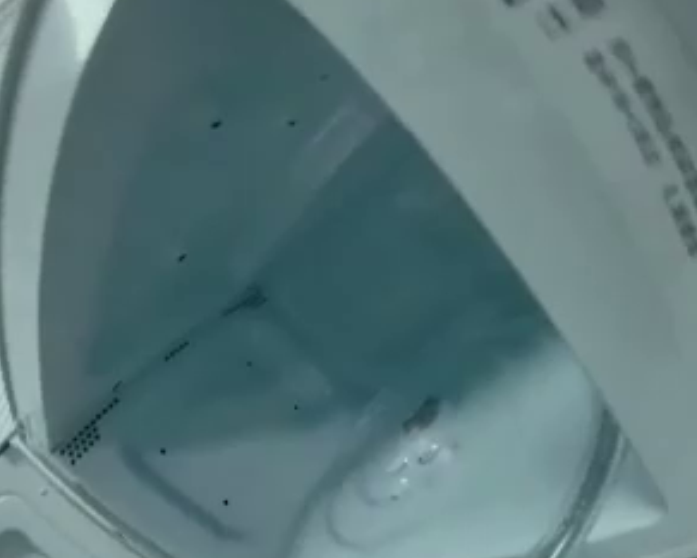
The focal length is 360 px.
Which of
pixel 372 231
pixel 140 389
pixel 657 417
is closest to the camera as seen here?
pixel 657 417

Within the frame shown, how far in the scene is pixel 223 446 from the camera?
29.3cm

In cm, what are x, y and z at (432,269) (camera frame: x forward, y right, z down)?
(32.1, 7.2, -1.0)

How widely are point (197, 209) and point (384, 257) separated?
0.529 feet

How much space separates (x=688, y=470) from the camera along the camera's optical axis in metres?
0.05

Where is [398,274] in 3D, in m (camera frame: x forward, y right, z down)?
(0.338, 0.045, -0.005)

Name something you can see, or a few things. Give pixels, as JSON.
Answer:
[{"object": "warning label", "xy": [638, 101]}]

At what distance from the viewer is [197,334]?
0.34 metres

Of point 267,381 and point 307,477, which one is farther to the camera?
point 267,381

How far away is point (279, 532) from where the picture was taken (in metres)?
0.24

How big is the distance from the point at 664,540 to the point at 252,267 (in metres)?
0.36

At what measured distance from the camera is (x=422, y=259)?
1.059 feet

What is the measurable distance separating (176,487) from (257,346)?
15.9 centimetres

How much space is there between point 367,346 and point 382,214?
134 mm

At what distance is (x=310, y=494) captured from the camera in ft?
0.91

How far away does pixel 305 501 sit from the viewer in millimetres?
272

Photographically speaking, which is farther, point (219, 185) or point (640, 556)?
point (219, 185)

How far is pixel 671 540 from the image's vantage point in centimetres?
5.8
